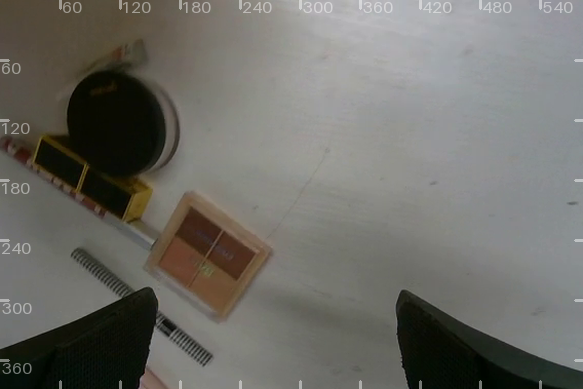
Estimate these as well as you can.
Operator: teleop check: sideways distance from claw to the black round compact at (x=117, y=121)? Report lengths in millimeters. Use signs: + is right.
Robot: -98
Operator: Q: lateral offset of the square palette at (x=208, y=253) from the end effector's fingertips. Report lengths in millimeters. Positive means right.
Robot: -50
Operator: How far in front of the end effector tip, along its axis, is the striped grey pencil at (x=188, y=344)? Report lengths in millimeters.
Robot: 56
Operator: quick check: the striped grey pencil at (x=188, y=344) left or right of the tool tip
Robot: left
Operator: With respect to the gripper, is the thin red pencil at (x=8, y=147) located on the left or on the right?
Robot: left
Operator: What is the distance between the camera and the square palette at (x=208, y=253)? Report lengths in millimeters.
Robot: 271
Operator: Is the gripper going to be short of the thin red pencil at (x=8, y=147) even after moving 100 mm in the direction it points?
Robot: yep
